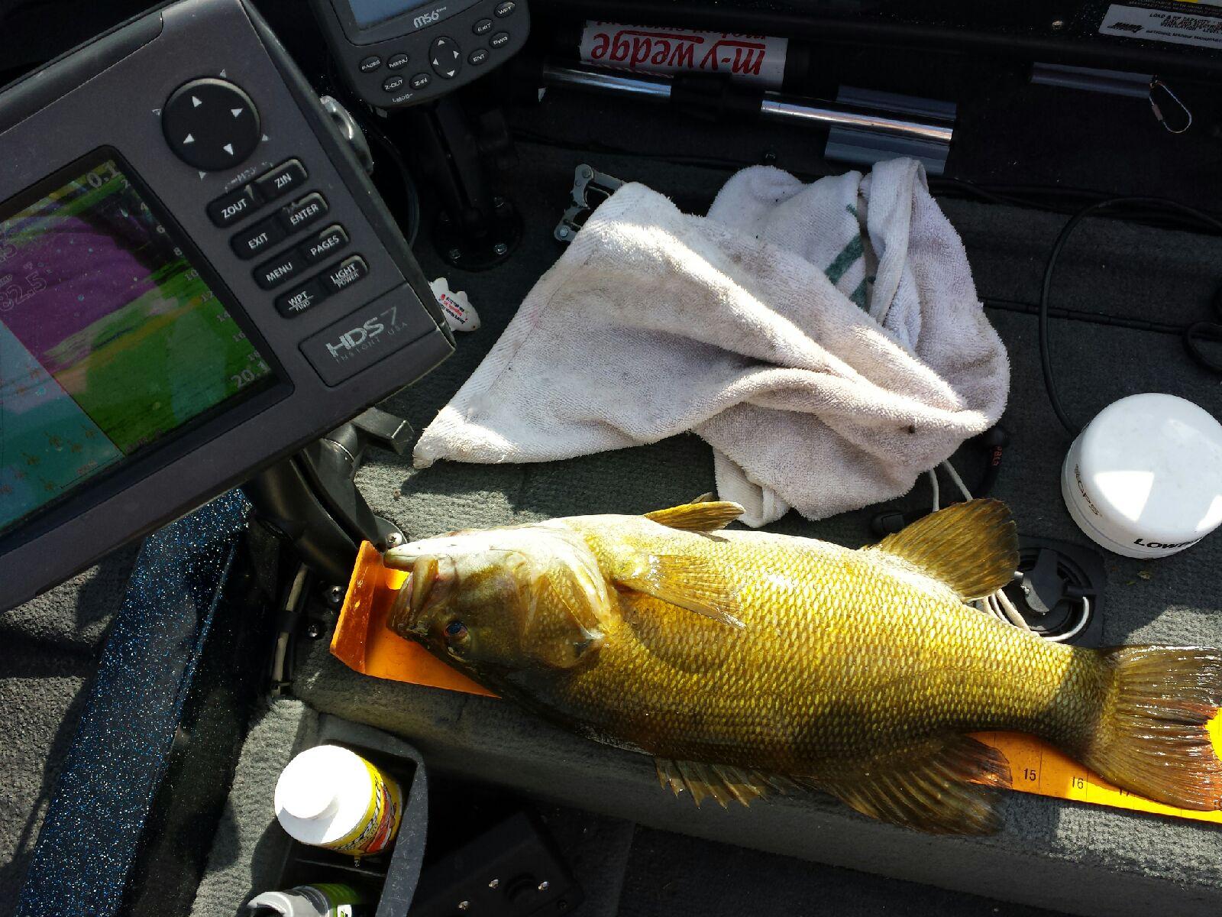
1. Is the white round container at pixel (x=339, y=801) small enough across to fit a 9 centimetres opening?
A: Yes B: No
A
2. Do you think the white towel or the white round container at pixel (x=339, y=801) is closer to the camera?
A: the white towel B: the white round container
B
3. Along whichever side is longest, how long is the red and white sticker at pixel (x=684, y=52)?
A: 14.0 centimetres B: 8.7 centimetres
A
